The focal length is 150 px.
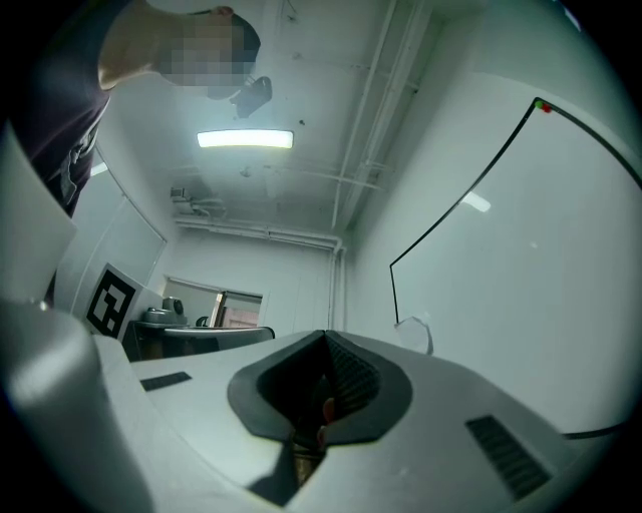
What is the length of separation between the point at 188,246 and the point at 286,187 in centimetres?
249.0

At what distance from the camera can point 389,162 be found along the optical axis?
1.88 m

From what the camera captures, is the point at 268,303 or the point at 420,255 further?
the point at 268,303

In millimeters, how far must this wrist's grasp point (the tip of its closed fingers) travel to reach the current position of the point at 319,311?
2467

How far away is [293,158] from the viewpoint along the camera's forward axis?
2.23 metres

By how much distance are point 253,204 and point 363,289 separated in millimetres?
2801

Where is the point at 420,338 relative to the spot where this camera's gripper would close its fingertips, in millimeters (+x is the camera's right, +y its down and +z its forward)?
(489, 361, 516)

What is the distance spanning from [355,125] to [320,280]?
2436mm

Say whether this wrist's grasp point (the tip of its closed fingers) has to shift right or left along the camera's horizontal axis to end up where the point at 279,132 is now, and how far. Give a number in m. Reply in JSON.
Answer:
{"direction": "left", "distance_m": 0.455}

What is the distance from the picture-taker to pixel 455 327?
460 mm

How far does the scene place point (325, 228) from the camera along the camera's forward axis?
10.454 feet

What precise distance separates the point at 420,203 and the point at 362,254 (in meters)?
1.45

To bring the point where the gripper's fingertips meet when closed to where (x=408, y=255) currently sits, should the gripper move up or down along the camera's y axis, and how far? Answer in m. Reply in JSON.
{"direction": "up", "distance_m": 0.047}

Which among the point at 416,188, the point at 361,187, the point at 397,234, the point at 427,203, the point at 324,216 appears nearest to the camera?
the point at 427,203

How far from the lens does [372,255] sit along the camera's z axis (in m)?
2.13

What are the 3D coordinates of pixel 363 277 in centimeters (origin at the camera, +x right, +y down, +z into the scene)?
(63.2, 34.9, 234.1)

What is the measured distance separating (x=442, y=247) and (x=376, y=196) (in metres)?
1.92

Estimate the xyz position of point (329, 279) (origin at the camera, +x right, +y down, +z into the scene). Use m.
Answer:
(0.107, 0.437, 2.725)

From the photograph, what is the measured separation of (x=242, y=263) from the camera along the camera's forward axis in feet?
8.70

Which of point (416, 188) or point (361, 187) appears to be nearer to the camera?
point (416, 188)

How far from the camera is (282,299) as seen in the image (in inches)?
95.49

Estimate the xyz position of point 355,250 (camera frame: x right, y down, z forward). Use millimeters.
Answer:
(633, -80, 2960)

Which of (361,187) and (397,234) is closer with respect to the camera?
(397,234)

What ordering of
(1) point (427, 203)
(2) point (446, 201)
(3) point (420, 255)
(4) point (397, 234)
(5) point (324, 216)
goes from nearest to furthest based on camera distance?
1. (3) point (420, 255)
2. (2) point (446, 201)
3. (1) point (427, 203)
4. (4) point (397, 234)
5. (5) point (324, 216)

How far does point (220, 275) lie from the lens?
2.48 meters

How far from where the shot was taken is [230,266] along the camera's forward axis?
2.59m

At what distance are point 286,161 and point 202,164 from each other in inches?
68.00
